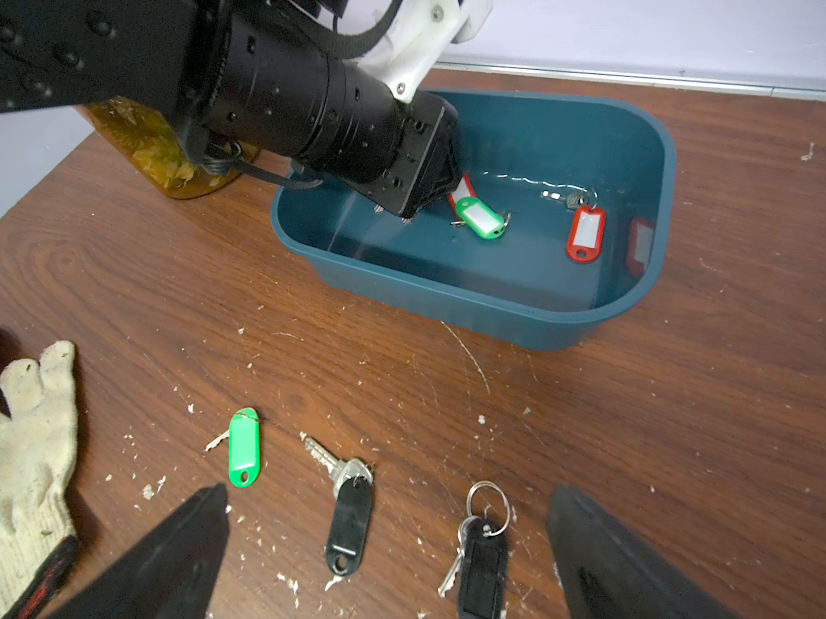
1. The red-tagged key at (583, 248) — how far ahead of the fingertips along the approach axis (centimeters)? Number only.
18.7
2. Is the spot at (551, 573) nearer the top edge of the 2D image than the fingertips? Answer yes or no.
No.
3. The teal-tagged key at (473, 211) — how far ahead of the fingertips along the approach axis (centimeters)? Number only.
22.9
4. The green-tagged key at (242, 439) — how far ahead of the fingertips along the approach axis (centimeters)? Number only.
12.3
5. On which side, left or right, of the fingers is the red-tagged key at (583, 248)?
right
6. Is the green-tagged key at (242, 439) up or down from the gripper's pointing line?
down
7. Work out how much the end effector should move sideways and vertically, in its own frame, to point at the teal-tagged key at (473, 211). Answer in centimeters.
right by 8.3, then up by 2.7
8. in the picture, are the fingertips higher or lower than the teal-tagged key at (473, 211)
Lower.
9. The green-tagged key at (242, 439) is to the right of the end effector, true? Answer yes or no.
No.
